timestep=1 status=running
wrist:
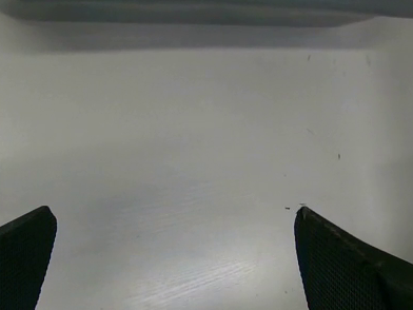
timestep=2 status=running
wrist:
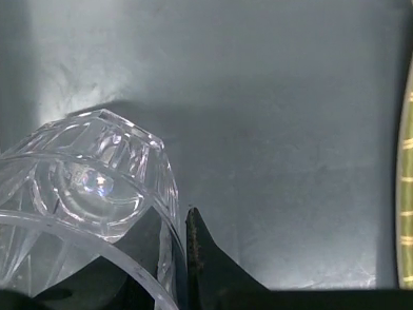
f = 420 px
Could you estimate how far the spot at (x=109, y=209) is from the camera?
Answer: 19.4 cm
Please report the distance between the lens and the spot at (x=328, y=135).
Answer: 20.8 cm
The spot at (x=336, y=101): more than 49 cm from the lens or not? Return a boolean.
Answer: false
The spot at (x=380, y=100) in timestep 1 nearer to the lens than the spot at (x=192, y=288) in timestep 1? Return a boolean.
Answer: false
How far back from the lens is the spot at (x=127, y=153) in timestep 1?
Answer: 41.9 cm
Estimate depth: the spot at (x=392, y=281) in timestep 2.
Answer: 22.3 cm
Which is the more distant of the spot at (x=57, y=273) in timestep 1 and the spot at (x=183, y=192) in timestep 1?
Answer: the spot at (x=183, y=192) in timestep 1
